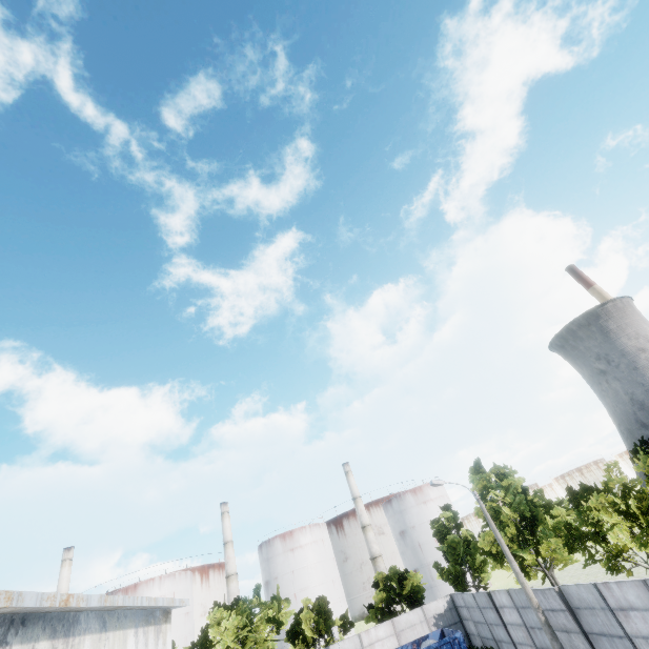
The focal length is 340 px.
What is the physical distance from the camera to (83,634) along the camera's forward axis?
21.0 ft

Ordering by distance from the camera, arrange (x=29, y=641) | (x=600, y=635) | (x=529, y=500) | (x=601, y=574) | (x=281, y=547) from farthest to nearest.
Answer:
1. (x=281, y=547)
2. (x=601, y=574)
3. (x=529, y=500)
4. (x=600, y=635)
5. (x=29, y=641)

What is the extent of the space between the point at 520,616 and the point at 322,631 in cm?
1713

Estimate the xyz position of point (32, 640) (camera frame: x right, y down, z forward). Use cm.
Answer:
(-452, 496, 521)

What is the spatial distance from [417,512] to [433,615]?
3393cm

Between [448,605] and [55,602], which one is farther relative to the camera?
[448,605]

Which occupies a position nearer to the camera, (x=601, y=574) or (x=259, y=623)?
(x=259, y=623)

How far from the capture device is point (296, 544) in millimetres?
57207

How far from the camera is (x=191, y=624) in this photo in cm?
5476

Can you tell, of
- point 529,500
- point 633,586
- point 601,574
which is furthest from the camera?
point 601,574

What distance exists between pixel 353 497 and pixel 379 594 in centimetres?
3145

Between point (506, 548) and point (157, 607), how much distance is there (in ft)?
61.0

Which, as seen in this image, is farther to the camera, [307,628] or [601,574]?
[601,574]

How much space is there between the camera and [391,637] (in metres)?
28.5

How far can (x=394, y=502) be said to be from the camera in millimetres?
64019

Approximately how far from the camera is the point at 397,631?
28.7 metres

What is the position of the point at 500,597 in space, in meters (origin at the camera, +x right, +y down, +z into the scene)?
(11.92, 18.88, 22.80)

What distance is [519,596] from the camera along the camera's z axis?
68.0 ft

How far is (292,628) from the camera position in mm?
30521

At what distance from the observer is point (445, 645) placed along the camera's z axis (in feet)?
75.8

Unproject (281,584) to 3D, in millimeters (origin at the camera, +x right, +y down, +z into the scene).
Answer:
(-6956, 42790, 54396)

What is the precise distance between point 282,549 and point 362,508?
15.5 m

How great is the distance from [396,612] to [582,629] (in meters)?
20.5
